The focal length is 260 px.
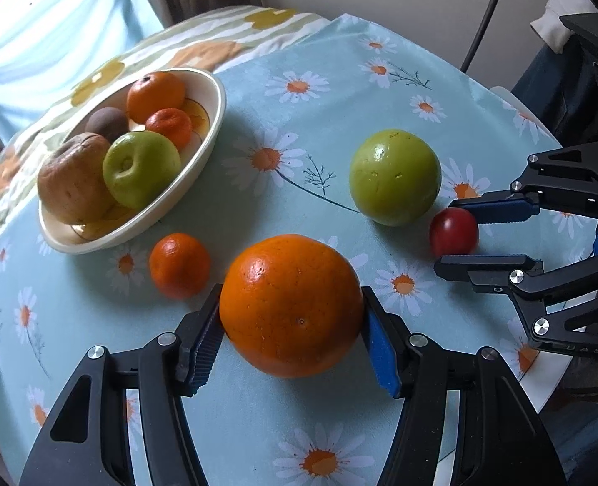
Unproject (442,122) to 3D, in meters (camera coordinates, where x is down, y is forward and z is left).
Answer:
(-0.108, 0.191, -0.134)

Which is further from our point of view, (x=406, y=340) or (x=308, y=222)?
(x=308, y=222)

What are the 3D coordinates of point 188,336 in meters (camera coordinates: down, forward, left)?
(0.033, 0.079, 0.038)

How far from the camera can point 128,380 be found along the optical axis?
60mm

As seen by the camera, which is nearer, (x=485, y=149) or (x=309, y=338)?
(x=309, y=338)

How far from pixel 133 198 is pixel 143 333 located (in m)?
0.084

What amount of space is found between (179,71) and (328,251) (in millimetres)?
226

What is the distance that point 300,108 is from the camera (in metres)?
0.199

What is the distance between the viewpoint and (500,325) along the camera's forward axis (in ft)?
0.406

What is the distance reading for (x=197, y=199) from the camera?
0.169 m

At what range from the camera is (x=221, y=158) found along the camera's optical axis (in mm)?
181

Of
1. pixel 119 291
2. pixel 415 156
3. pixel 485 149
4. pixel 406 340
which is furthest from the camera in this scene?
pixel 485 149

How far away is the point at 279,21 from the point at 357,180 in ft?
2.810

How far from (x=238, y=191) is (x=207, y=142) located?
0.135 feet

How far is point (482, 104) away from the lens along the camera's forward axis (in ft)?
0.628

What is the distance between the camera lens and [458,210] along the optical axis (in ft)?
0.407

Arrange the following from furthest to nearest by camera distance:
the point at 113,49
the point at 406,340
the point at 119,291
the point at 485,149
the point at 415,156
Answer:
the point at 113,49
the point at 485,149
the point at 119,291
the point at 415,156
the point at 406,340

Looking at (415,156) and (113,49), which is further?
(113,49)

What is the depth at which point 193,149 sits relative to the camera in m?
0.177

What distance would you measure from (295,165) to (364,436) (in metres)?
0.180

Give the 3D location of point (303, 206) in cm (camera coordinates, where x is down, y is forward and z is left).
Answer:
(-2.3, 16.3, -0.3)

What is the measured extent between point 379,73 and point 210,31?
0.822 metres

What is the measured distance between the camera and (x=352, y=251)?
15.0 cm
